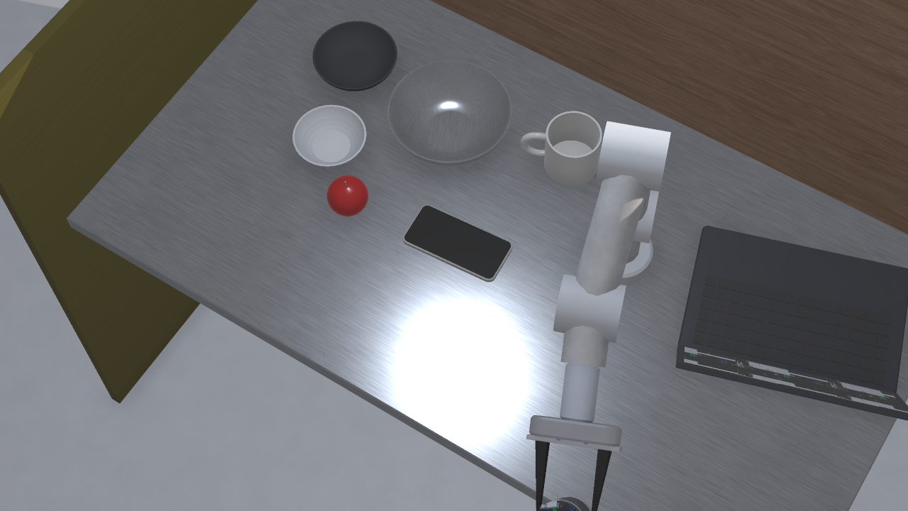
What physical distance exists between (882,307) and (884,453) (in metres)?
0.848

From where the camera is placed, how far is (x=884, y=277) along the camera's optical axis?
6.837 ft

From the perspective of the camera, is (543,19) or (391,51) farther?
(543,19)

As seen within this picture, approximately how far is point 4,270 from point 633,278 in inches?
60.45

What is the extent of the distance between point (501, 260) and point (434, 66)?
1.083 feet

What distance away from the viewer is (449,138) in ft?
7.291

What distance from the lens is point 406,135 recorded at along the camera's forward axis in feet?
7.249

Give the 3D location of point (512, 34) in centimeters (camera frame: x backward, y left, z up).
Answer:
(-290.8, -11.6, 43.7)

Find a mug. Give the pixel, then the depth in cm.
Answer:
[569, 147], 221.0 cm

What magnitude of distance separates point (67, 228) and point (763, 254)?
44.19 inches

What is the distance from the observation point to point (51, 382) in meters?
2.923

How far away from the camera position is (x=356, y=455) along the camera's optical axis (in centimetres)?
283.6

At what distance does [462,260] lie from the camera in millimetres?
2114

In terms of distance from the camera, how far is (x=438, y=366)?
2042 millimetres

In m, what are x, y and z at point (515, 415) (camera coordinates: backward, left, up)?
(-2.004, -0.084, -0.218)

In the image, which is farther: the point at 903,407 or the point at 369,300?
the point at 369,300

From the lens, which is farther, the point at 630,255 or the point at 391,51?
the point at 391,51

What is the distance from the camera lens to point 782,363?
2.021 metres
